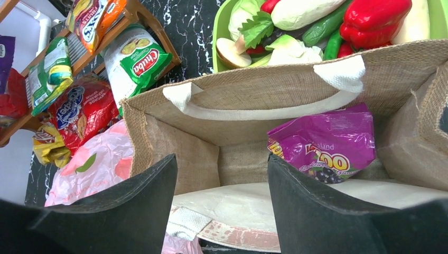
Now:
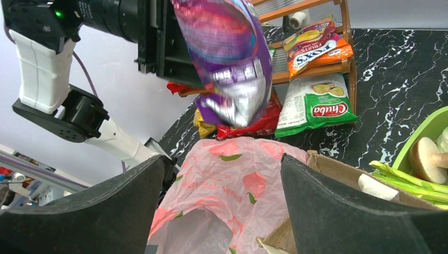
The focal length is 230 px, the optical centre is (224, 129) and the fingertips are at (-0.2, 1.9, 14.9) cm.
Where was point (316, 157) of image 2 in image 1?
[127, 102]
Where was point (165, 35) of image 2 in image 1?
out of view
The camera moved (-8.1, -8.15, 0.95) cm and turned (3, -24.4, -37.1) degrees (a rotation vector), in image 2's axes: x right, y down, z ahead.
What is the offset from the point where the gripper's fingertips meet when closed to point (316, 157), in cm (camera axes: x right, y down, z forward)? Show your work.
Same point in image 1: (127, 102)
Lens distortion: small
Corrected for the turn = (127, 102) rotated by (-3, 24.4, 37.1) degrees = (253, 95)
Shift in x = 253 − 316 = -63 px
Pixels from centre = 253 − 224 = 29 px
Depth = (focal length × move right − pixels from centre × move ahead) ÷ shift = (230 × (-8.1) − 29 × 0.95) ÷ (-63) = (-1863 − 27.55) ÷ (-63) = -1890.55 ÷ (-63) = 30.0 cm
Right of the camera = (x − centre x) × depth ÷ focal length = (316 − 224) × 30.0 ÷ 230 = 12.0 cm
Down from the camera = (y − centre y) × depth ÷ focal length = (157 − 129) × 30.0 ÷ 230 = 3.7 cm
Offset = (right, down, depth) − fingertips = (12.0, 3.7, 30.0) − (-0.2, 1.9, 14.9) = (12.2, 1.8, 15.1) cm
Would closing now pinch that exact spot? no
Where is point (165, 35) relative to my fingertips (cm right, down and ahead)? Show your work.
Same point in image 1: out of view, so can't triangulate
Estimated depth ≈ 22.1 cm
Right of the camera = (x − centre x) × depth ÷ focal length = (165 − 224) × 22.1 ÷ 230 = -5.7 cm
Down from the camera = (y − centre y) × depth ÷ focal length = (35 − 129) × 22.1 ÷ 230 = -9.0 cm
Offset = (right, down, depth) − fingertips = (-5.7, -9.0, 22.1) − (-0.2, 1.9, 14.9) = (-5.5, -10.9, 7.2) cm
Would closing now pinch that exact spot? no
